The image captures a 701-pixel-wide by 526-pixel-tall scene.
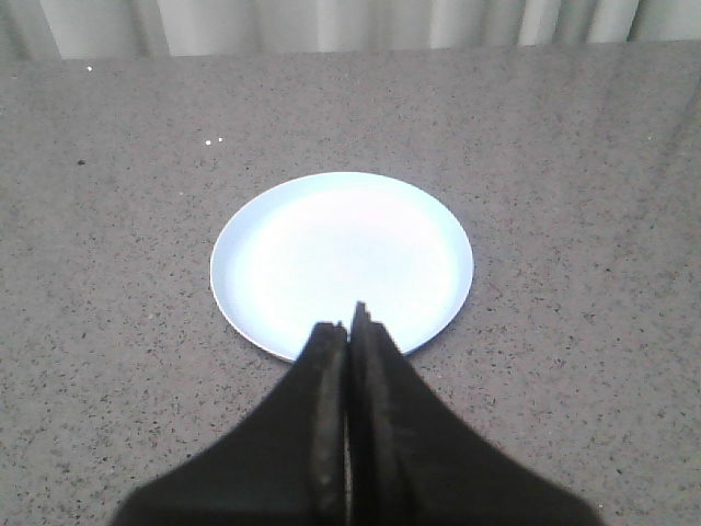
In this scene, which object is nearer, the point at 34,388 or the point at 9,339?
the point at 34,388

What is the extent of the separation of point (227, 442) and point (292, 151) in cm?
45.2

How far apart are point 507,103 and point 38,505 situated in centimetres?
50.6

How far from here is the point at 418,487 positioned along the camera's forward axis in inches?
2.38

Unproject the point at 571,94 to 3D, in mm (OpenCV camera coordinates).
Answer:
(227, -149, 560)

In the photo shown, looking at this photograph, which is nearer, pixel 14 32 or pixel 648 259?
pixel 648 259

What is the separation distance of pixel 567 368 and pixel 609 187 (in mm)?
188

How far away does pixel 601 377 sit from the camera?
1.081 ft

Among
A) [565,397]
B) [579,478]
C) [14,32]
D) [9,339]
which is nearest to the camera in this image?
[579,478]

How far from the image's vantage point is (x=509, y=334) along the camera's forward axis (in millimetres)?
354

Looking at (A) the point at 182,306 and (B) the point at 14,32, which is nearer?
(A) the point at 182,306

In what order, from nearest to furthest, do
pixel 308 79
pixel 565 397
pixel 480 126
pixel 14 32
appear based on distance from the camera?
pixel 565 397
pixel 480 126
pixel 308 79
pixel 14 32

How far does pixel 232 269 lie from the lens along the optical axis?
1.290ft

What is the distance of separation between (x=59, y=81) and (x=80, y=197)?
0.752ft

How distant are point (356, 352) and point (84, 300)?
0.336 metres

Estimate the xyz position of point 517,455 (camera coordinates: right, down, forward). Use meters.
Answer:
(0.091, 0.119, 0.298)

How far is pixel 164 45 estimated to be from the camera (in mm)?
659

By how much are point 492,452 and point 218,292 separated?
31.7cm

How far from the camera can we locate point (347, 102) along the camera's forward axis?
56.6 cm

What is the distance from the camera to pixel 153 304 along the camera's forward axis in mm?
382

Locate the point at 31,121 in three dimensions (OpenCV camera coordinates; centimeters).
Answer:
(-33.0, -12.1, 55.9)

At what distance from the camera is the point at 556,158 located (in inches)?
19.09

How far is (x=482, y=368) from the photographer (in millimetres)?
337
